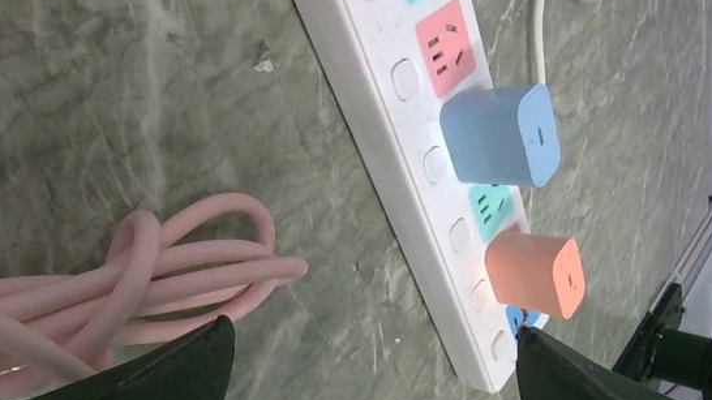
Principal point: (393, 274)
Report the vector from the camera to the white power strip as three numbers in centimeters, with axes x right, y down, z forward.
(-0.1, -10.2, 20.6)

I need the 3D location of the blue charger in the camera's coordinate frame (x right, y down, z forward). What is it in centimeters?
(4.6, -6.1, 21.8)

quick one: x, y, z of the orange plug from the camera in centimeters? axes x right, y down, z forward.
(7.3, -0.1, 26.4)

